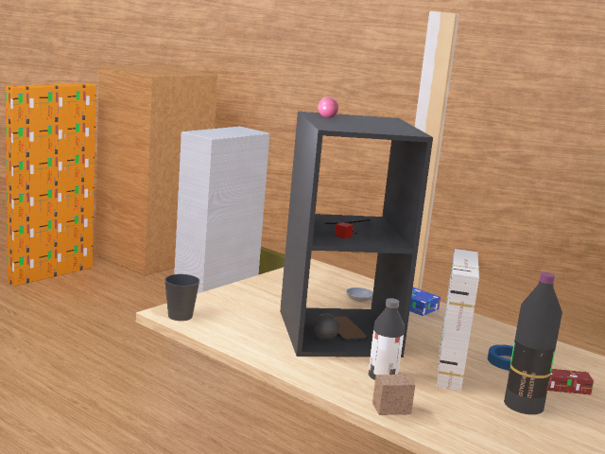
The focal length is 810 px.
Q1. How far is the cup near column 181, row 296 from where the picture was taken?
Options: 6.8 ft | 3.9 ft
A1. 6.8 ft

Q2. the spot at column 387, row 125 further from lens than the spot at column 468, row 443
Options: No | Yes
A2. Yes

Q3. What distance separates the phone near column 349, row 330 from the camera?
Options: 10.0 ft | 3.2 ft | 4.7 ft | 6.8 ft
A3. 6.8 ft

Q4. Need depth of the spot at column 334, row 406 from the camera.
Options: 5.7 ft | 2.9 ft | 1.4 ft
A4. 5.7 ft

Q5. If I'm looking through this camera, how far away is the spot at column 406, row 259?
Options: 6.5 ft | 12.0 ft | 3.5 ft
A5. 6.5 ft

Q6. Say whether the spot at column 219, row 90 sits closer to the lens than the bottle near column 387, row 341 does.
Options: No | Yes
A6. No

